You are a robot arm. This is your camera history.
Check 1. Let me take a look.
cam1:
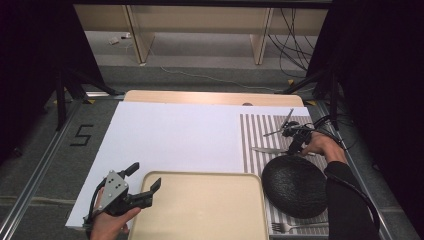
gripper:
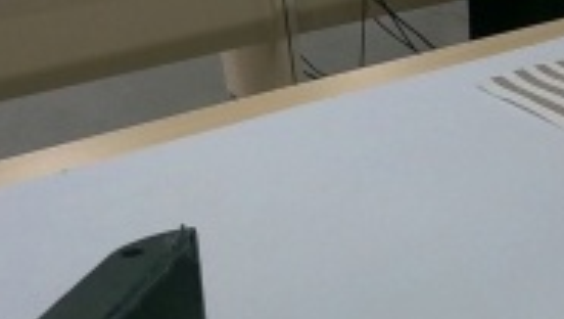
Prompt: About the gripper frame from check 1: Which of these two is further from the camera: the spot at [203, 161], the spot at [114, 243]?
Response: the spot at [203, 161]

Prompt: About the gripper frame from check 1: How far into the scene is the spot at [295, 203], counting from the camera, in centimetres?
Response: 39.4 centimeters

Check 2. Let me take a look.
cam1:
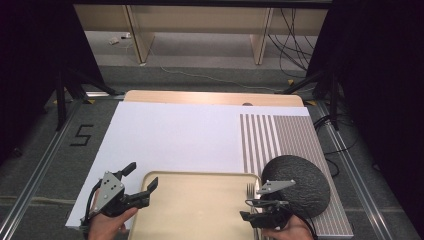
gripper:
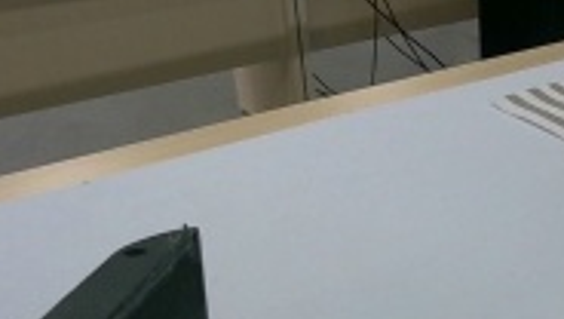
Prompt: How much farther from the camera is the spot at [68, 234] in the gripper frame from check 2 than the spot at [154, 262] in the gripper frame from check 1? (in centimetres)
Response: 32.3 centimeters

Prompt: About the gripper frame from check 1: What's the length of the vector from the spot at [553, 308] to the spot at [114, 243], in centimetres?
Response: 23.4 centimeters

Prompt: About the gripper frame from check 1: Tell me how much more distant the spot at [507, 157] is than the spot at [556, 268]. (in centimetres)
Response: 10.8 centimeters

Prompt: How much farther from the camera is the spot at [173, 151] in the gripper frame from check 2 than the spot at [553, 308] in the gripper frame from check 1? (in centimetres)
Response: 25.1 centimeters

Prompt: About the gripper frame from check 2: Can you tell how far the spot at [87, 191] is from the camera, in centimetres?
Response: 46.2 centimeters

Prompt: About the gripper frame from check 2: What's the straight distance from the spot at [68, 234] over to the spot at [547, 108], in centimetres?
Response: 36.4 centimeters

